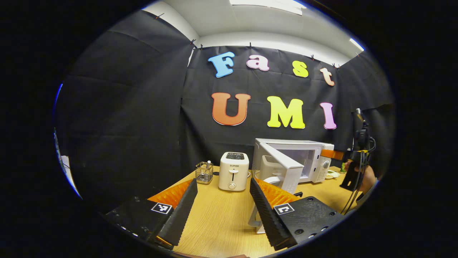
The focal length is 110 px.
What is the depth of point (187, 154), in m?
0.871
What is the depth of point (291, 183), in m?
0.140
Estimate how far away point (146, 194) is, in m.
0.514
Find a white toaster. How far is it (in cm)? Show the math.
Pixel: (234, 161)
Edge pixels: (219, 170), (248, 172)
Span in pixels = sqrt((248 - 219)**2 + (172 - 170)**2) = 29 px
Physical span ~ 11.5 cm
Distance from the camera = focal length * physical span / span in pixels = 110 * 11.5 / 29 = 43.6 cm
